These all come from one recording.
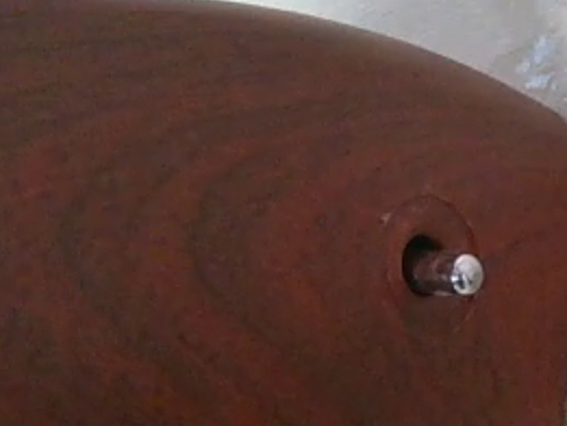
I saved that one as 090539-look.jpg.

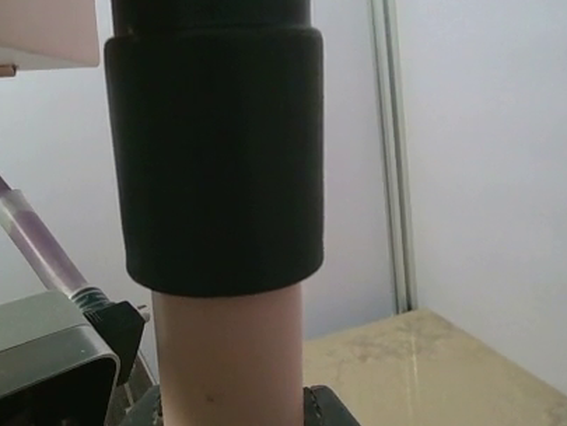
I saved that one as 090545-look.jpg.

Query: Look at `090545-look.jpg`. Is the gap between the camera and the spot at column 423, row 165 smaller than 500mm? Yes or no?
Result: no
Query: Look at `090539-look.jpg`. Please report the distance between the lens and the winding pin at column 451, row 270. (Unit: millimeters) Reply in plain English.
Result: The depth is 115mm.
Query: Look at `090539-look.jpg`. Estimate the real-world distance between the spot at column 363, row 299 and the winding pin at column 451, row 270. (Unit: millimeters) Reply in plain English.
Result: Close to 14mm.
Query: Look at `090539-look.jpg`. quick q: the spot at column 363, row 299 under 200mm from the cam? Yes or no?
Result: yes
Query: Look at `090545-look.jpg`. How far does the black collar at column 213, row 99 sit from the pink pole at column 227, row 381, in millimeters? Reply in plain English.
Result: Roughly 36mm in a straight line.
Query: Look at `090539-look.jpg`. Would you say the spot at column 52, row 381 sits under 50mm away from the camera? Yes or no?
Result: no
